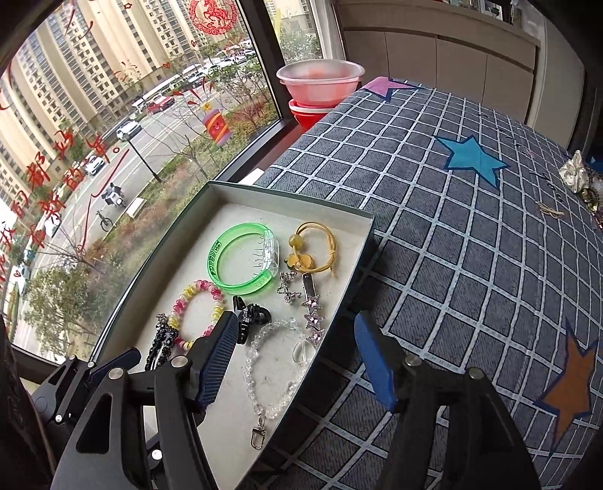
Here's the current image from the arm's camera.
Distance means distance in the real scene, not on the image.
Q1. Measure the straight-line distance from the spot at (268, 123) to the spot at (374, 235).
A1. 112.5 cm

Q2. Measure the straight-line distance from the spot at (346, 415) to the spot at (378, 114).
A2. 43.0 cm

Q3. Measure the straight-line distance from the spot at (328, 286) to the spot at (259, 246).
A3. 8.3 cm

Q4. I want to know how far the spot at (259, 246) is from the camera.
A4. 23.4 cm

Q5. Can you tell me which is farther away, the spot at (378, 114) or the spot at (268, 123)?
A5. The spot at (268, 123)

